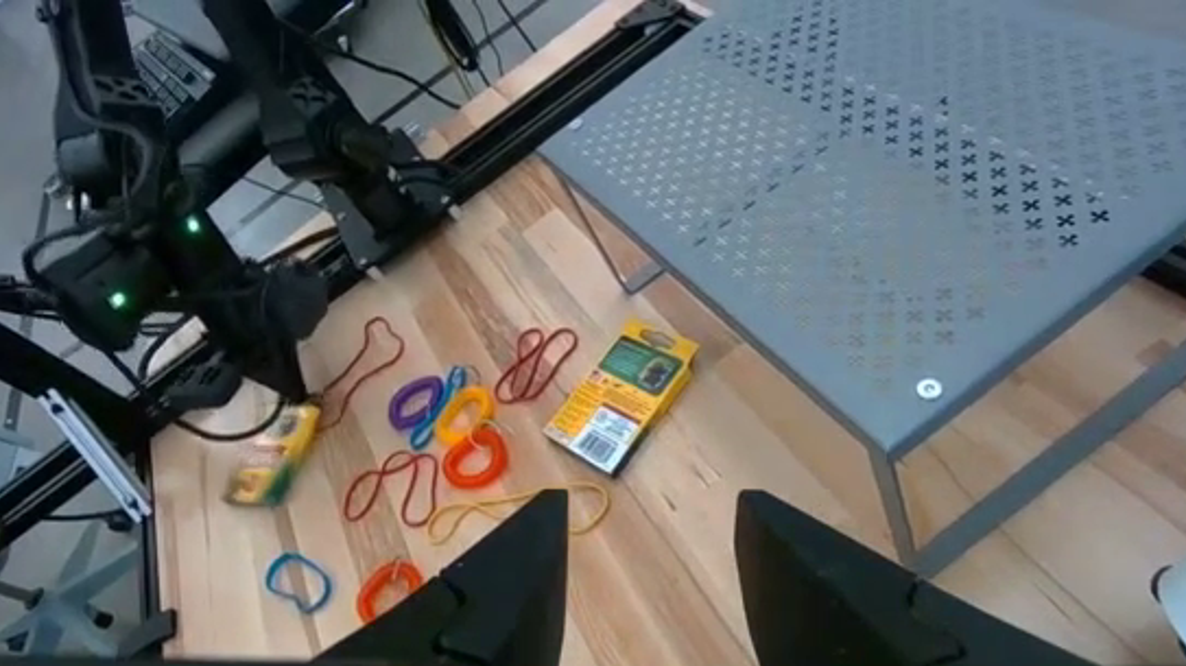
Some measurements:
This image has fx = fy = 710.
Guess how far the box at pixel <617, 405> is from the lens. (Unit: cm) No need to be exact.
The box at pixel <617, 405> sits about 52 centimeters away.

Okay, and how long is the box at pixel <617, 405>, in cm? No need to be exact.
Estimated 11 centimeters.

